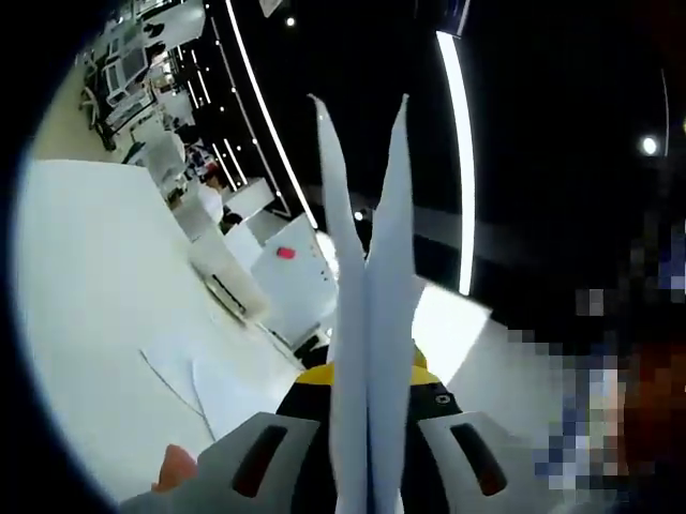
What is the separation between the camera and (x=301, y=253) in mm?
1365

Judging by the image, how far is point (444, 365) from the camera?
2.419 meters

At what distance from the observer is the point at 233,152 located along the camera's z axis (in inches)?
220.89

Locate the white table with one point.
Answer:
(97, 278)

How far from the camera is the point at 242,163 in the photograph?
5704mm

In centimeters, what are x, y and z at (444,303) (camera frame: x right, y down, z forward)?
(120.5, 66.5, 313.4)

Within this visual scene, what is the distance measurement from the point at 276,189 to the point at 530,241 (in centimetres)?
566.8

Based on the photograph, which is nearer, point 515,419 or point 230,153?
point 515,419

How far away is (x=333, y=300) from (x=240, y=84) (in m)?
5.208

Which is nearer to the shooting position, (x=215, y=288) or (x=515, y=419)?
(x=215, y=288)

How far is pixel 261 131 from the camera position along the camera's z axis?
4.276 meters

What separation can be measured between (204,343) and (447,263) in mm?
3339

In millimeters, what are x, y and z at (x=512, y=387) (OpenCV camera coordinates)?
(1740, 1489, 1863)

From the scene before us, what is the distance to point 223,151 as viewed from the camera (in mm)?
5444

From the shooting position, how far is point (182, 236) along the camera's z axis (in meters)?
0.705

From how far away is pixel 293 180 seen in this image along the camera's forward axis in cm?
422.1

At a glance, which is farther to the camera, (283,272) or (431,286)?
(431,286)

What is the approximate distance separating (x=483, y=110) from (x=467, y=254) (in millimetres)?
1507
